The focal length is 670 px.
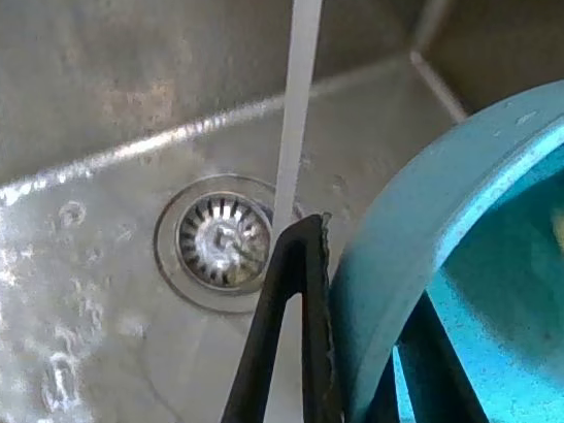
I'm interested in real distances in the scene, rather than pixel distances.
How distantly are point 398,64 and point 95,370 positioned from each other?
360 mm

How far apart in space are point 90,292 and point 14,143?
0.115 m

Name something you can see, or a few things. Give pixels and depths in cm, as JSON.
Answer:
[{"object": "drain strainer", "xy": [223, 239], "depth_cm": 49.3}]

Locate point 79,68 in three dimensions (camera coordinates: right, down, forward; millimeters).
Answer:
(-131, -92, 442)

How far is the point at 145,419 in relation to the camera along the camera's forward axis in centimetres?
41.5

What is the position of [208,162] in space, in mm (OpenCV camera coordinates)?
(-57, -37, 526)

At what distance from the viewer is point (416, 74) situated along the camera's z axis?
0.596 meters

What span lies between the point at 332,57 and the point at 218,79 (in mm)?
100

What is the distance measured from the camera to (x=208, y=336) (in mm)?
450

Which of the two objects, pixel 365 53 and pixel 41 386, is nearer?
pixel 41 386

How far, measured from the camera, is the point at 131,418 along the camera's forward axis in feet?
1.356

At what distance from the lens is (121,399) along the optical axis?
419 millimetres

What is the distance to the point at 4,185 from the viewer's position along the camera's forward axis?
1.597ft

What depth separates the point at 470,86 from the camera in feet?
1.829

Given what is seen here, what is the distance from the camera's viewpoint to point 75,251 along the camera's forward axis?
0.471 m

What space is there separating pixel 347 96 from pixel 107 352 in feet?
0.950
